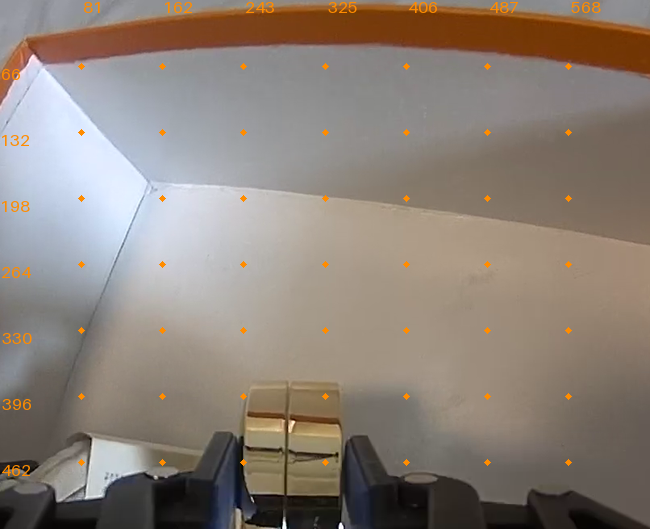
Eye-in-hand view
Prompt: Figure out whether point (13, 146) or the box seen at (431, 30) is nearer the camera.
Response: box seen at (431, 30)

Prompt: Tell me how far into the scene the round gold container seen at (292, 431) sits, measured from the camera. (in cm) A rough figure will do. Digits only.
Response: 13

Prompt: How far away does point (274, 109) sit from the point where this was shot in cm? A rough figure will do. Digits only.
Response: 22

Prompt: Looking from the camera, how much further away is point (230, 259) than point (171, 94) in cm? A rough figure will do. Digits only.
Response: 5

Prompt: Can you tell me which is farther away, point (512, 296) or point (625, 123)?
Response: point (512, 296)

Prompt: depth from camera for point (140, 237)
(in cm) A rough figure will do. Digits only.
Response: 29

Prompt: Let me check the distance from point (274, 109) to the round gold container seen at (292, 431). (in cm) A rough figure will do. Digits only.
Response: 13

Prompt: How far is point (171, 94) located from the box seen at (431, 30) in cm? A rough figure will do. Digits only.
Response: 11

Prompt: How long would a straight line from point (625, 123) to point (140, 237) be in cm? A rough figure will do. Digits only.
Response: 22

